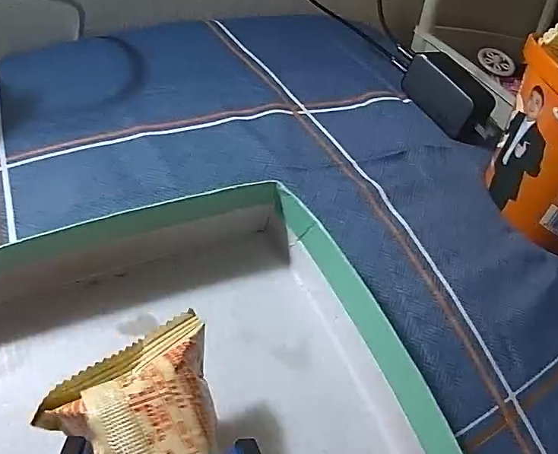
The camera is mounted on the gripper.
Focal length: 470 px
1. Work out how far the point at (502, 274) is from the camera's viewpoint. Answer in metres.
The point at (502, 274) is at a depth of 0.259 metres.
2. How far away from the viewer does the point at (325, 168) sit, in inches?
Relative to the camera, the point at (325, 168) sits at a depth of 11.2 inches.
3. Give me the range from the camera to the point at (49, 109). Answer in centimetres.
The range from the camera to the point at (49, 109) is 28.6 centimetres.
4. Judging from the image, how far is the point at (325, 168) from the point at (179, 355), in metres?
The distance separating the point at (325, 168) and the point at (179, 355) is roughly 0.179 metres.
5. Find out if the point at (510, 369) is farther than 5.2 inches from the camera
yes
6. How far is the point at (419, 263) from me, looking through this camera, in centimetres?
Seen from the camera, the point at (419, 263) lies at a depth of 24.6 centimetres.
